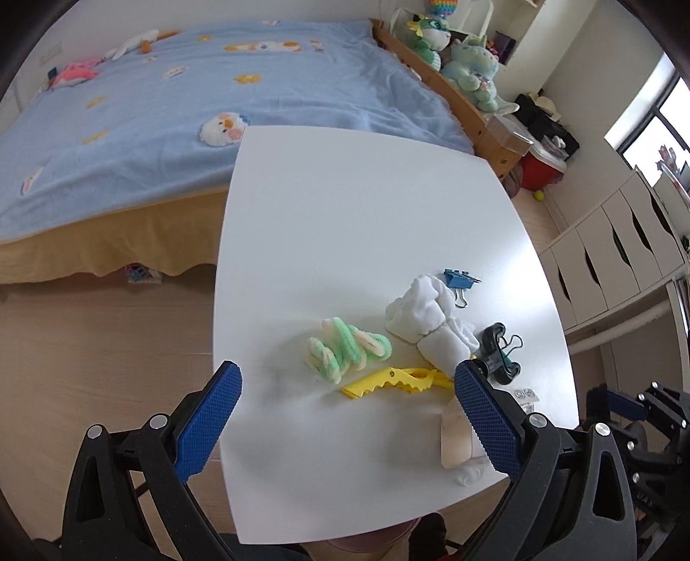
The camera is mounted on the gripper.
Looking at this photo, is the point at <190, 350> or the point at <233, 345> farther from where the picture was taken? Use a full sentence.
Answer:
Given the point at <190, 350> and the point at <233, 345>, the farther one from the lens is the point at <190, 350>.
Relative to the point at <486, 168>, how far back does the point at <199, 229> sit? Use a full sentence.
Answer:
Depth-wise, the point at <199, 229> exceeds the point at <486, 168> by 7.6 centimetres.
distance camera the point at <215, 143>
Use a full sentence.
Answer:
The z-distance from the camera to the point at <215, 143> is 31.3 centimetres.
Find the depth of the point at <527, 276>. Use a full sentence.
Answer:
From the lens, the point at <527, 276> is about 24.7 centimetres away.
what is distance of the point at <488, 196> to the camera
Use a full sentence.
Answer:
The point at <488, 196> is at a depth of 28.8 centimetres.
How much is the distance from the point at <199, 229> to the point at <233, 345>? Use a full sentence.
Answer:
Measured in 3D, the distance from the point at <199, 229> to the point at <233, 345> is 33.3 centimetres.
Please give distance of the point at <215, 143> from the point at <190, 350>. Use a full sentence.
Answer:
distance from the point at <215, 143> to the point at <190, 350> is roughly 49.4 centimetres
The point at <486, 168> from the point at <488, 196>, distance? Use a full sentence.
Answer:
The 3D distance between the point at <486, 168> and the point at <488, 196> comes to 7.2 centimetres.
